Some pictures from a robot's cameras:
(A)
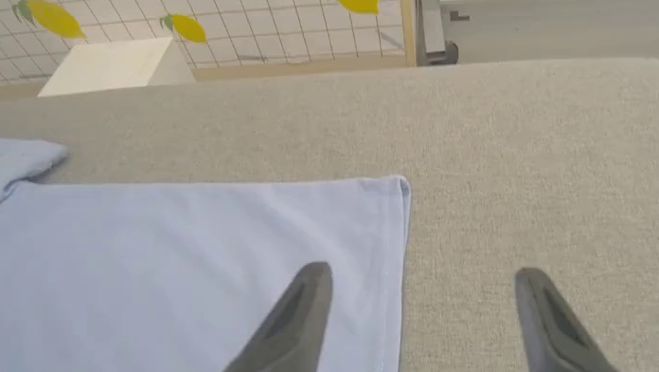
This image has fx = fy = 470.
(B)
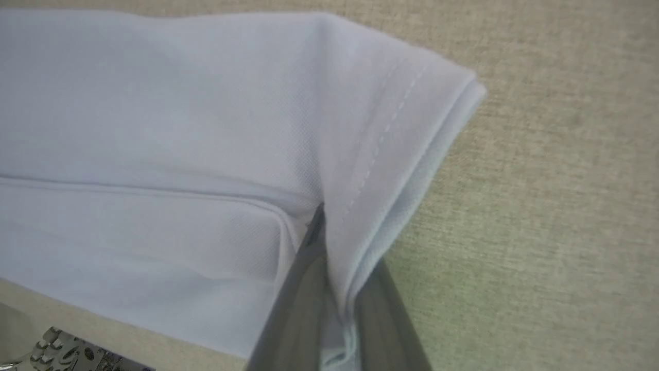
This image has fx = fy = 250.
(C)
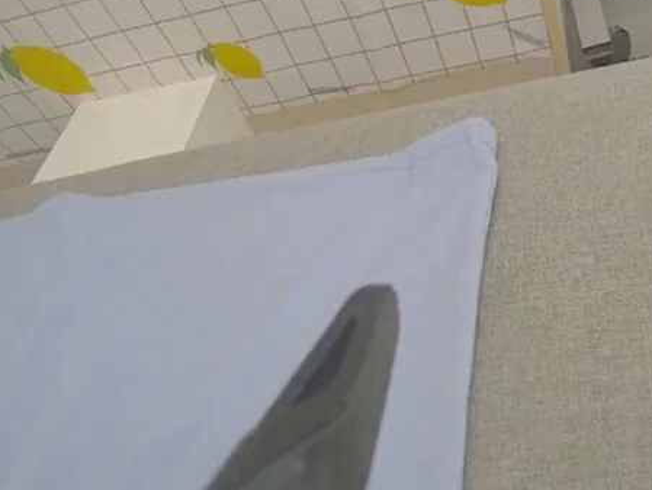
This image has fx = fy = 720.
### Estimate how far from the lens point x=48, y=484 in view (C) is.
About 345 millimeters.

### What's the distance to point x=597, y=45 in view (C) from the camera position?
Maybe 899 millimeters.

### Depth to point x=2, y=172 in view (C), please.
1278 millimeters or so.

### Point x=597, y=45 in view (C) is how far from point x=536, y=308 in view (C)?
About 718 millimeters apart.

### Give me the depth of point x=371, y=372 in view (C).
Around 93 millimeters.

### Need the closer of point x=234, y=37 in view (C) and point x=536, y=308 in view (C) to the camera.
point x=536, y=308 in view (C)

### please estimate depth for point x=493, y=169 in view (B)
About 84 millimeters from the camera.

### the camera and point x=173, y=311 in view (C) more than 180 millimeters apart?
yes

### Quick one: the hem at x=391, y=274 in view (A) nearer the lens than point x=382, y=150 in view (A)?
yes

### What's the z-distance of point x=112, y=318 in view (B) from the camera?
136 millimeters from the camera.

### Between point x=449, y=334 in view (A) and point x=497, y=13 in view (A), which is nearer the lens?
Going with point x=449, y=334 in view (A).

